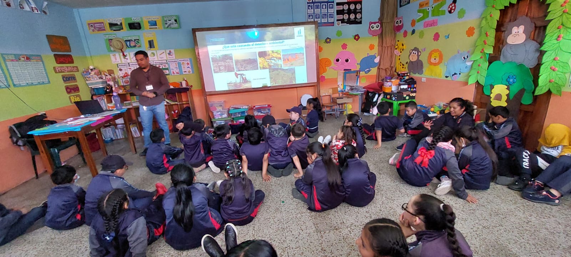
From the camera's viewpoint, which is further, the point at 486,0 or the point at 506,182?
the point at 486,0

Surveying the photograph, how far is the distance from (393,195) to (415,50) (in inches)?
134

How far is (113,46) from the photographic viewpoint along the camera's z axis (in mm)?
4629

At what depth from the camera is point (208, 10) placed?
15.5 ft

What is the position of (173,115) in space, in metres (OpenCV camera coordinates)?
(-2.32, -0.27, 4.99)

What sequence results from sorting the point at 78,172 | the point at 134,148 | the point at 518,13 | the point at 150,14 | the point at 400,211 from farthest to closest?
1. the point at 150,14
2. the point at 134,148
3. the point at 78,172
4. the point at 518,13
5. the point at 400,211

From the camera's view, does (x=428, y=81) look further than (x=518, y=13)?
Yes

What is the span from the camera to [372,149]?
3.46 m

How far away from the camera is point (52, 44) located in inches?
150

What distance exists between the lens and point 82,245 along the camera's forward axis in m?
1.96

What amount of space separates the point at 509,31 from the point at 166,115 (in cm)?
558

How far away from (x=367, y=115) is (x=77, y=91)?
18.2ft

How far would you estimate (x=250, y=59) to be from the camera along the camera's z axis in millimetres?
4859

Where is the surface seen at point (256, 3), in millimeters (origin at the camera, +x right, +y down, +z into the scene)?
(-568, -2465, 4770)

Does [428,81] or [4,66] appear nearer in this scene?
[4,66]

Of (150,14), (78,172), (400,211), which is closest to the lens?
(400,211)

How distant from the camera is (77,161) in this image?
3.68 m

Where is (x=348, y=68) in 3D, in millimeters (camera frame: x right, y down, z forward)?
(1407, -1343, 5391)

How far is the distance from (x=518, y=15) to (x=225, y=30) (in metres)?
4.26

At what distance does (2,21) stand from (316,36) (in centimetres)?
456

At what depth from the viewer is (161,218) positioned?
195 cm

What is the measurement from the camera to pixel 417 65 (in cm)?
460

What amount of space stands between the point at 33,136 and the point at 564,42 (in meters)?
5.98
